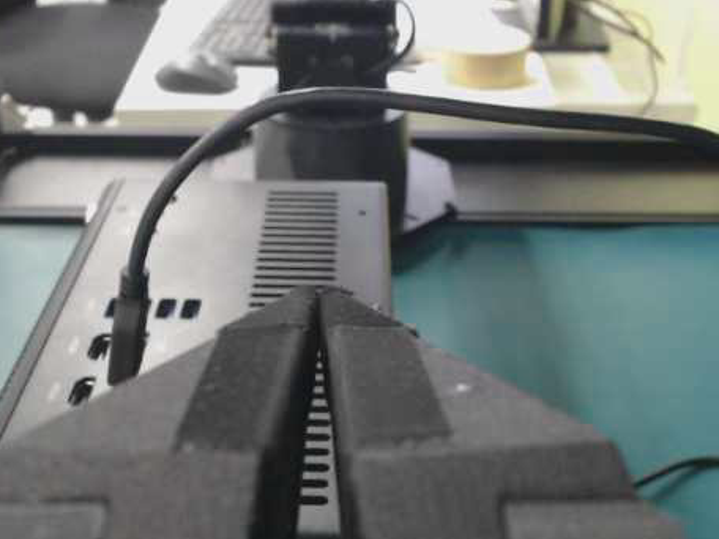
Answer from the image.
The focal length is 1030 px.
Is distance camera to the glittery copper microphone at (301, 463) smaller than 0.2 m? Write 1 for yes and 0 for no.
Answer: I don't see any glittery copper microphone in this image.
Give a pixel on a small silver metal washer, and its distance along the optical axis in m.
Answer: I'd need a view that shows the small silver metal washer, and this one doesn't.
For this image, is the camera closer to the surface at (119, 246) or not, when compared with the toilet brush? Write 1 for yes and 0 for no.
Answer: I don't see the toilet brush anywhere in the frame.
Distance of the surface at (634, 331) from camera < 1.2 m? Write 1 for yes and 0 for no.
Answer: 1
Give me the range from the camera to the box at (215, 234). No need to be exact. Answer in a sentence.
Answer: The camera is 0.39 m from the box at (215, 234).
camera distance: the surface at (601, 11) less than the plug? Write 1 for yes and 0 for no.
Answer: 0
